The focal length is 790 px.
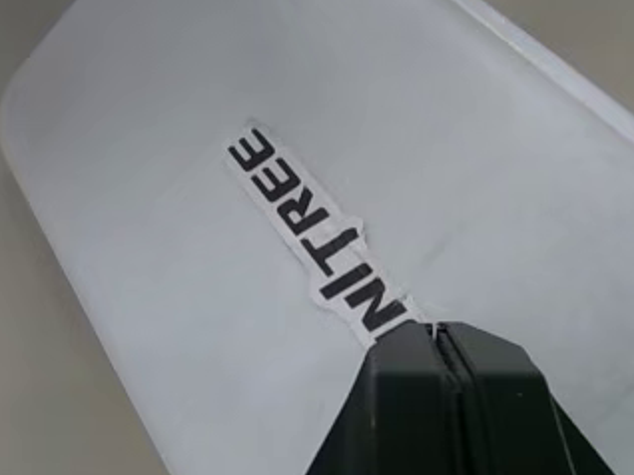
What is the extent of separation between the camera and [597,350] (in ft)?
0.303

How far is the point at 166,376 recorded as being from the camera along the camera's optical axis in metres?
0.124

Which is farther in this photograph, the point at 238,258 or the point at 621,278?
the point at 238,258

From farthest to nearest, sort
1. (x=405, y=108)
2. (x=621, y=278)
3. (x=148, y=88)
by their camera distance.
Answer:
(x=148, y=88)
(x=405, y=108)
(x=621, y=278)

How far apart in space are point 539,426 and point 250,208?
0.069m

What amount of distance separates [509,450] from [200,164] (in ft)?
0.272

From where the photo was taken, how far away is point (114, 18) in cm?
15.3

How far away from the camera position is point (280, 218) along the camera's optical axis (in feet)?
0.397

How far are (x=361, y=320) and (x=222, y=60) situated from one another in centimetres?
5.5

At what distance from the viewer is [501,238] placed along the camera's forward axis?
103 mm

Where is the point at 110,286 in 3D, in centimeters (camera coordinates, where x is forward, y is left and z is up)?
(13.4, 3.4, -0.8)

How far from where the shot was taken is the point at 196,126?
136mm

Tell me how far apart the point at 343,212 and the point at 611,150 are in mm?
38

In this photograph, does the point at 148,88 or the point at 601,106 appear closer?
the point at 601,106

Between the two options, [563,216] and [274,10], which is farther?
[274,10]

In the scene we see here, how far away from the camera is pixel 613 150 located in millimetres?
101

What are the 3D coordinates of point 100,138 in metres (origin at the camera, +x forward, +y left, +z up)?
(0.146, 0.038, 0.017)

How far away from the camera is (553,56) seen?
116mm

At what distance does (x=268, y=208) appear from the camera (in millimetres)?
123

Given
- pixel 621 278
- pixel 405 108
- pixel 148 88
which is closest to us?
pixel 621 278

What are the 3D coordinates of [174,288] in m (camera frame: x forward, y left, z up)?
(0.127, 0.023, -0.008)

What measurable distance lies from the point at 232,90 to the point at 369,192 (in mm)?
35
